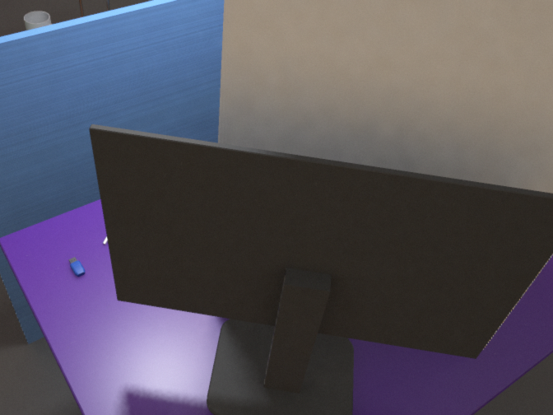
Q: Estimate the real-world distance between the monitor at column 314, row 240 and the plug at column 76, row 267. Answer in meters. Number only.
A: 0.516
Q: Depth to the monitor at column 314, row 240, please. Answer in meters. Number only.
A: 0.668
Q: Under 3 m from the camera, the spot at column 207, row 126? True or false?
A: True.
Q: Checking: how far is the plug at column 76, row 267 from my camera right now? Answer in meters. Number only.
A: 0.997
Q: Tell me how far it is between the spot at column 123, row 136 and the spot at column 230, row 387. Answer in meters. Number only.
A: 0.463
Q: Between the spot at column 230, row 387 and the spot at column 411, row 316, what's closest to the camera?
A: spot at column 411, row 316
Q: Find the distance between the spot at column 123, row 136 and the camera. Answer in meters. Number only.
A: 0.584
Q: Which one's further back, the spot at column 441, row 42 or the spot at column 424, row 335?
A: spot at column 424, row 335
